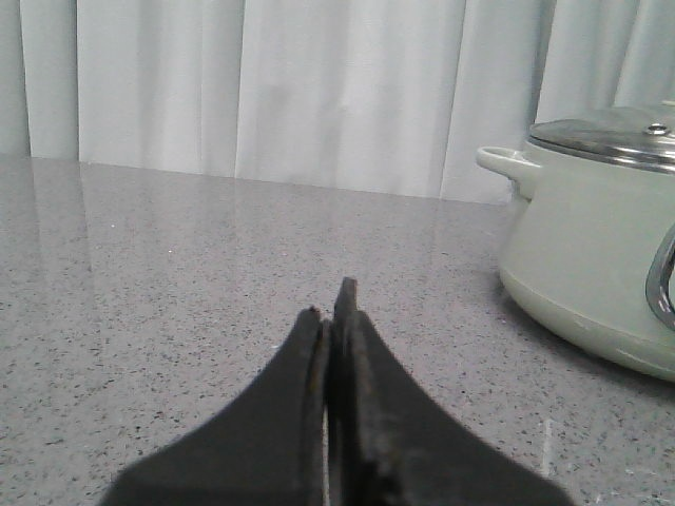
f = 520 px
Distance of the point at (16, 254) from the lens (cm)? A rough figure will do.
Somewhere near 44 cm.
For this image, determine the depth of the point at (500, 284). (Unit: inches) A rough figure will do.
Roughly 18 in.
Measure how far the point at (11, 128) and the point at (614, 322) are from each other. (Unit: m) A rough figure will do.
About 0.86 m apart.
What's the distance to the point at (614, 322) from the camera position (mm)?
Approximately 307 mm.
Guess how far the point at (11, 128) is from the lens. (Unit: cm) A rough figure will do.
80 cm from the camera.
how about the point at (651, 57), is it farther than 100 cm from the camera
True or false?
False.
